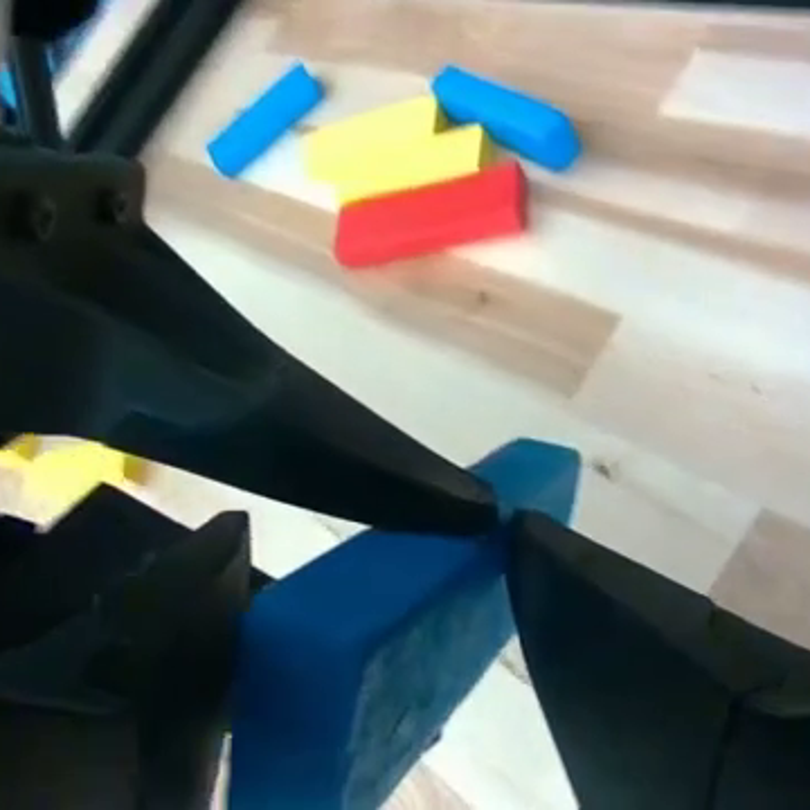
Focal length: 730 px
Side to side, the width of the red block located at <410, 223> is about 31 mm.
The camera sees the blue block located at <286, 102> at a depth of 427 mm.
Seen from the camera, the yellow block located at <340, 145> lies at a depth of 380 mm.
